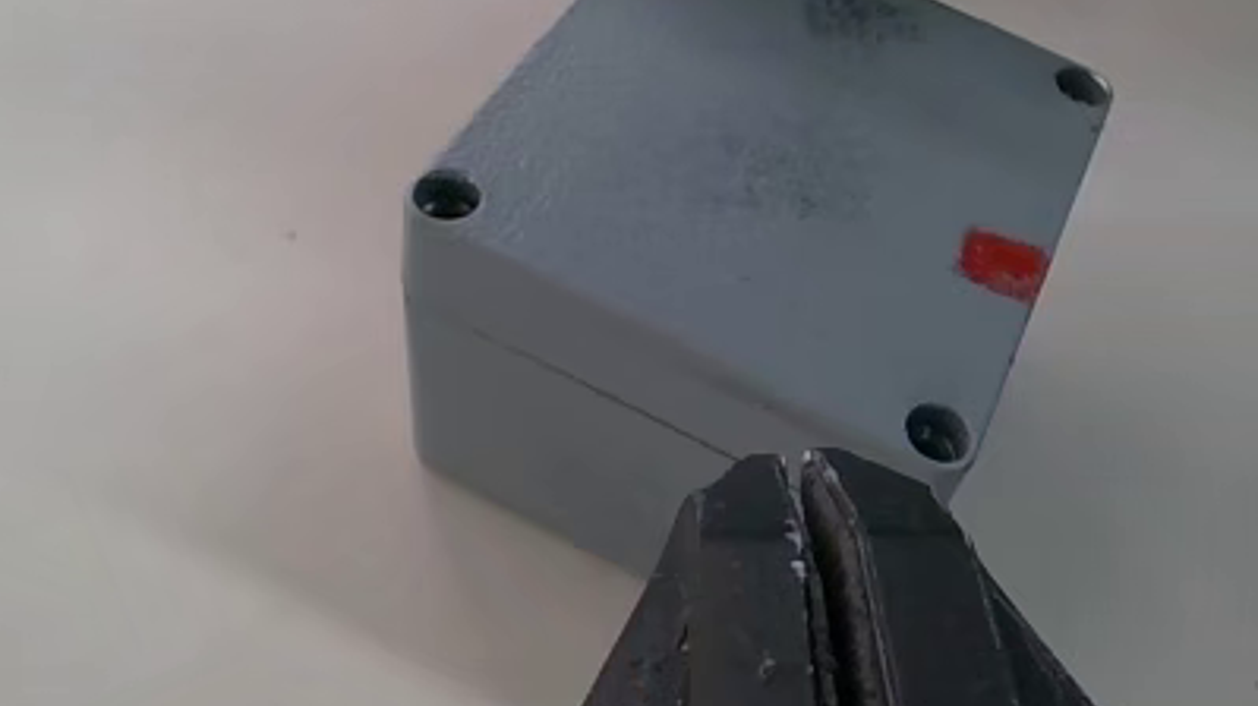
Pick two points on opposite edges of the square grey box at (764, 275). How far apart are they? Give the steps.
Actual size ≈ 6.3 cm
Edges: (457, 138), (1000, 382)
Size in the image = √((1000 − 457)² + (382 − 138)²) = 595 px
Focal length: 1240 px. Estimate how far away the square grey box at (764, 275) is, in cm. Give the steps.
Distance from the camera = focal length × actual size ÷ size in the image = 1240 × 6.3 ÷ 595 = 13.1 cm
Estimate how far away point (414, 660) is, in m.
0.152
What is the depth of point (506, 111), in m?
0.137
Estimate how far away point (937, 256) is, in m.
0.137
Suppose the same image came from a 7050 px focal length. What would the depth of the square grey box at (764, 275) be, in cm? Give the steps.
Distance from the camera = focal length × actual size ÷ size in the image = 7050 × 6.3 ÷ 595 = 74.6 cm
